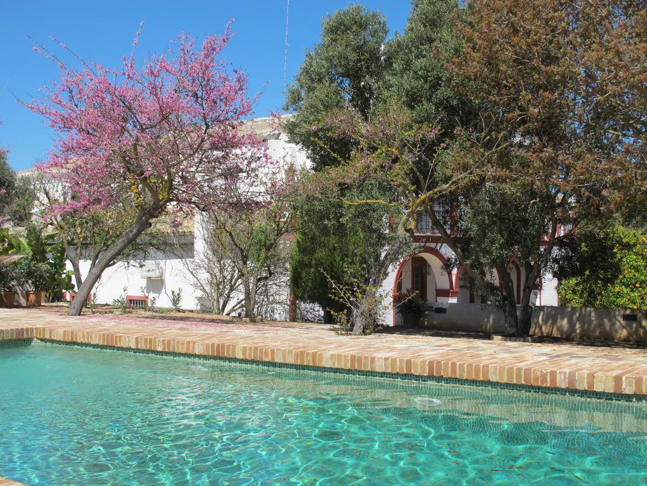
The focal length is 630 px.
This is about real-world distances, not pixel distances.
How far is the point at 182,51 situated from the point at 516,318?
30.5 ft

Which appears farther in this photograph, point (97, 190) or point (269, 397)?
point (97, 190)

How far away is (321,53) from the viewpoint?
14289 mm

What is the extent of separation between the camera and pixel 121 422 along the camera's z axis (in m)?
5.89

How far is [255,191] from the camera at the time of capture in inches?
623

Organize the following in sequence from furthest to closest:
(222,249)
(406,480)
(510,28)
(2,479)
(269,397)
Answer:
1. (222,249)
2. (510,28)
3. (269,397)
4. (406,480)
5. (2,479)

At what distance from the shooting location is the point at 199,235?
21141 millimetres

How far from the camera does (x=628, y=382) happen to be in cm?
620

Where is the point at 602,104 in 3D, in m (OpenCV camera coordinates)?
(4.61, -2.28, 10.38)

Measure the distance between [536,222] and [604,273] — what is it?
2.97 metres

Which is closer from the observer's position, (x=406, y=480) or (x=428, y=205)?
(x=406, y=480)

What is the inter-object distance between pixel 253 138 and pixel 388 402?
30.8 feet

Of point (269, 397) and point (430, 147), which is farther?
point (430, 147)

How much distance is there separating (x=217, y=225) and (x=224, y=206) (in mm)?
3552

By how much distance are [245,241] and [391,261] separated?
6.66 meters

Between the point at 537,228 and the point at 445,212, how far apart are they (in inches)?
109

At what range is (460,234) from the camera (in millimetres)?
14234

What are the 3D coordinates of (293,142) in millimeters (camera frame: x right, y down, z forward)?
(-719, -2415, 15055)

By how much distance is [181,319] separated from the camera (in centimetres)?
1516

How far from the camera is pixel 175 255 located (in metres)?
23.6

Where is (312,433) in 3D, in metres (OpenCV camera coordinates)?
(-0.10, 1.68, 5.56)

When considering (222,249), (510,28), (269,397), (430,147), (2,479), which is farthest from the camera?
(222,249)

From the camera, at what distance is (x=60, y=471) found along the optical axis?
179 inches
